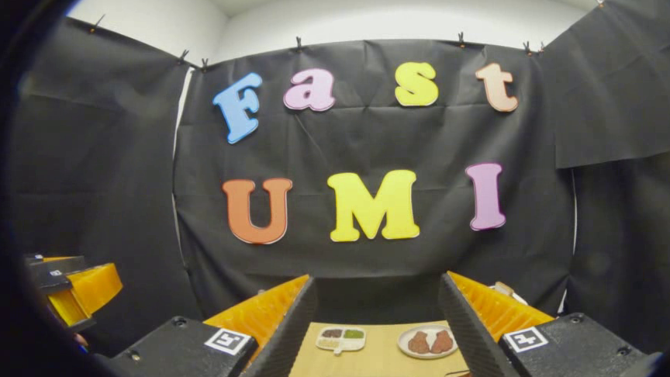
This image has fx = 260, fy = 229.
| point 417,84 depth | 100 cm. |
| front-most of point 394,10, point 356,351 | Point 356,351. |
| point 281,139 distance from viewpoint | 108 cm. |
